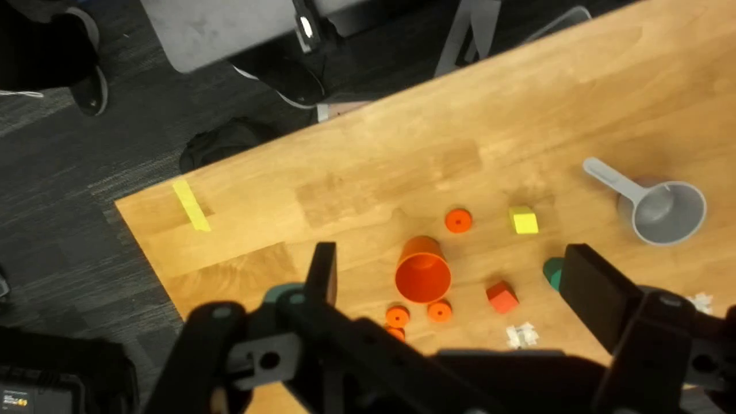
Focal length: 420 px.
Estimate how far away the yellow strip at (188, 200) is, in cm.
63.7
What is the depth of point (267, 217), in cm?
64.6
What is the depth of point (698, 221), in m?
0.536
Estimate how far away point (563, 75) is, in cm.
54.1
